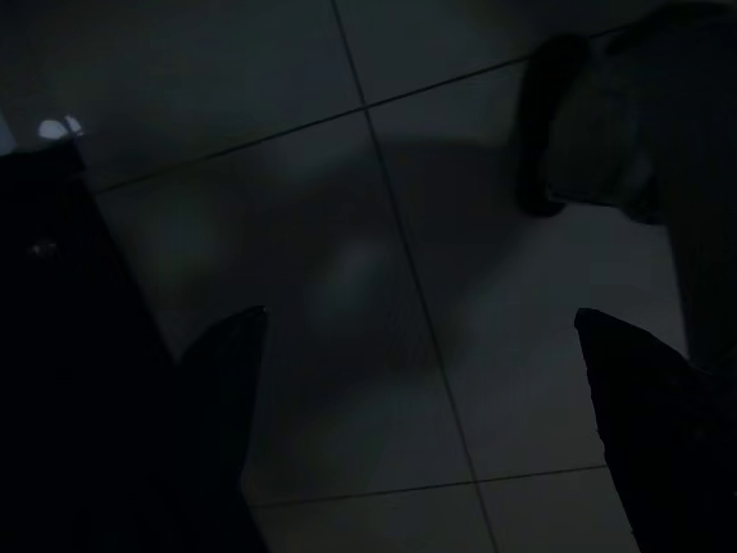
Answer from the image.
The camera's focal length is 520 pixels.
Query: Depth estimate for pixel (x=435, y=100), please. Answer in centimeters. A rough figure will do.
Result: 51 cm
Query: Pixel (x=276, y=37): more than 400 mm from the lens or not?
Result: yep
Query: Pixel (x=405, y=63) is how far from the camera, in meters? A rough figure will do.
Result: 0.51 m
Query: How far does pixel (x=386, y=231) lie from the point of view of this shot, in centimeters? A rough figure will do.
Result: 58 cm
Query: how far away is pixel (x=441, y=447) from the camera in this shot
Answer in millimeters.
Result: 682 mm
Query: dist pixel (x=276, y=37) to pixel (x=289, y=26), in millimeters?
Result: 18 mm
